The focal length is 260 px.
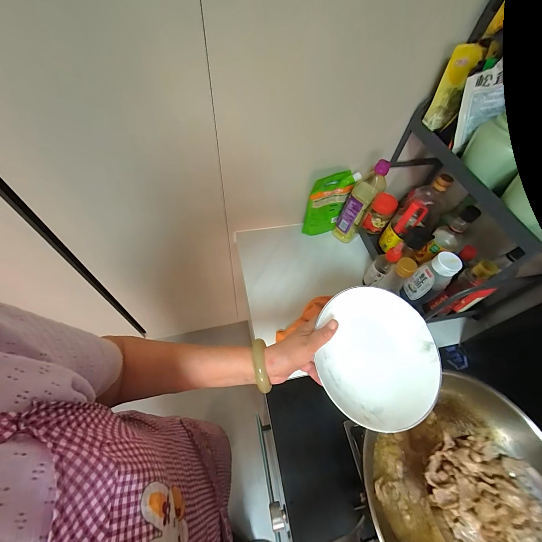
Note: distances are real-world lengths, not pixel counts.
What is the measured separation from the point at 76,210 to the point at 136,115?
1.245 feet

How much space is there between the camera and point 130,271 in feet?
2.589

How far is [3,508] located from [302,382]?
555 millimetres

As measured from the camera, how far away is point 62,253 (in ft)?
2.233

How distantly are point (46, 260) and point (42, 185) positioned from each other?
0.761 feet

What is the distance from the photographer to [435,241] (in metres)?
0.601

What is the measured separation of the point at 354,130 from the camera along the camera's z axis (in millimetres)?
563

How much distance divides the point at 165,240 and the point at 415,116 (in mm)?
695

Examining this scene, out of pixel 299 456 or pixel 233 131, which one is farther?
pixel 299 456

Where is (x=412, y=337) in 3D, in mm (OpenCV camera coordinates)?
(226, 107, 415)

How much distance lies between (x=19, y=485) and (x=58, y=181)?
21.55 inches

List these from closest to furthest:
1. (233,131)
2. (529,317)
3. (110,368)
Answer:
(110,368) → (233,131) → (529,317)

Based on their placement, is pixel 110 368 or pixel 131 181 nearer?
pixel 110 368

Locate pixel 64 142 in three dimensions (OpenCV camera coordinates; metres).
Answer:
(-0.328, -0.203, 0.412)

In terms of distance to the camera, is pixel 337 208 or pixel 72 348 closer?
pixel 72 348

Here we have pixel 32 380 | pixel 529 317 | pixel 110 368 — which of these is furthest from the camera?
pixel 529 317

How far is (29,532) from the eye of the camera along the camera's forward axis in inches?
5.56

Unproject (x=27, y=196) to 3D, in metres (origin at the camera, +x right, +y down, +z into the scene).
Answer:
(-0.509, -0.156, 0.544)

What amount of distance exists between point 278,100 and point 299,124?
0.107 meters

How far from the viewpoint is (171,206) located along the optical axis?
624 millimetres

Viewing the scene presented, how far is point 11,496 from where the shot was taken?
0.142 m

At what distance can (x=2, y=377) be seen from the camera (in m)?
0.165

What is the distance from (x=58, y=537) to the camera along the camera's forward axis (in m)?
0.146
